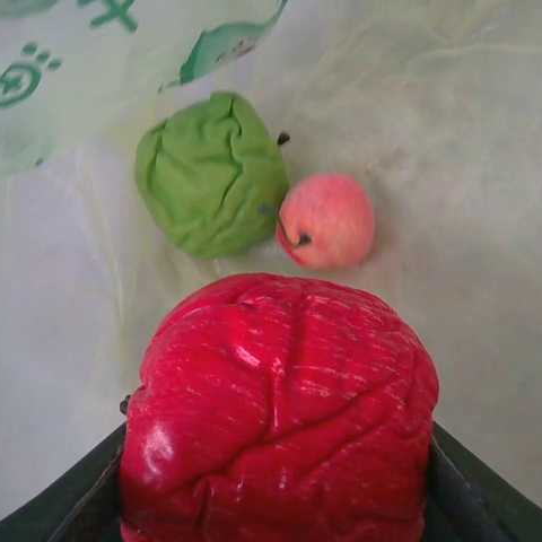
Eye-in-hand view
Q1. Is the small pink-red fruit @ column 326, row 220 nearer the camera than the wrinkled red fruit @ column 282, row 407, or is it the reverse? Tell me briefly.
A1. The wrinkled red fruit.

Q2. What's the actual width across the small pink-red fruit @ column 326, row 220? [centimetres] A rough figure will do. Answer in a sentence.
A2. My estimate is 4 centimetres.

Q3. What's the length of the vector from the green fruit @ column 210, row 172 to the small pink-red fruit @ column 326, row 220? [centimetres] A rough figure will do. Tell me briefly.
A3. Straight line: 5 centimetres.

